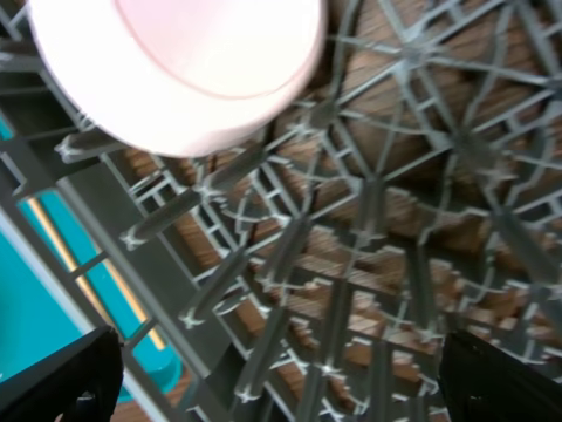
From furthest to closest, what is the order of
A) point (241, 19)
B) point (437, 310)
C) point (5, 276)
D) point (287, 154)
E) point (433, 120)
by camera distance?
1. point (5, 276)
2. point (287, 154)
3. point (433, 120)
4. point (437, 310)
5. point (241, 19)

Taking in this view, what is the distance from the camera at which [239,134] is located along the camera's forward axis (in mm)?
161

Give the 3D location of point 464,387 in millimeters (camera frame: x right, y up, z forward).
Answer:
(40, -39, 83)

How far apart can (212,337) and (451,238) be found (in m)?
0.175

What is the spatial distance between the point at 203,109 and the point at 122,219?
0.452ft

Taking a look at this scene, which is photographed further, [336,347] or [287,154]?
[287,154]

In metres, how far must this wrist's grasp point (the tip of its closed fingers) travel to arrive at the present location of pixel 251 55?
0.104

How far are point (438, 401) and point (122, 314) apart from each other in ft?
0.862

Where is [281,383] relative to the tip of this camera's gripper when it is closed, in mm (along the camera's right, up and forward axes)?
(1, -104, 209)

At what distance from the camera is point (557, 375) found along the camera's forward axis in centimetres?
24.3

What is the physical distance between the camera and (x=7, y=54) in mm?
171

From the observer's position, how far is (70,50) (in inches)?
5.24

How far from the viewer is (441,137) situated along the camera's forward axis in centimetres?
20.8

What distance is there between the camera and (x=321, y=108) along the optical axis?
185 mm

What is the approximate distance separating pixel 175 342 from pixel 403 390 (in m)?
0.167

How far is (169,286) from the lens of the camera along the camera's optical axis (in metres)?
0.261

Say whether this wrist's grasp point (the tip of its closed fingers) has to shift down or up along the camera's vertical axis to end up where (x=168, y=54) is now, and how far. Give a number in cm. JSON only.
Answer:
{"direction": "up", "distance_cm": 9.0}

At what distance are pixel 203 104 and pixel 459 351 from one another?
117 mm

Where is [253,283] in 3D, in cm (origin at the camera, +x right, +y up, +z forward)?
(-2.0, -5.3, 28.0)

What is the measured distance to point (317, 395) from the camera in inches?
10.01

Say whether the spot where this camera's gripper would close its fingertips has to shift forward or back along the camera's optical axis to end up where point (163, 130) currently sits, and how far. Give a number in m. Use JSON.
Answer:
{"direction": "forward", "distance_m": 0.055}

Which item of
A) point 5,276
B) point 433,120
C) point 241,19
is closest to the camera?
point 241,19

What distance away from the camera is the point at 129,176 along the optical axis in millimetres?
271

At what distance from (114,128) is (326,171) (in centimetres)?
12.7

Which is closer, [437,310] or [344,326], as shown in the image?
[437,310]

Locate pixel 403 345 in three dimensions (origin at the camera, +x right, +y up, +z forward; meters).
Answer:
(0.087, -0.095, 0.270)

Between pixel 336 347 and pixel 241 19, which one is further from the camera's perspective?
pixel 336 347
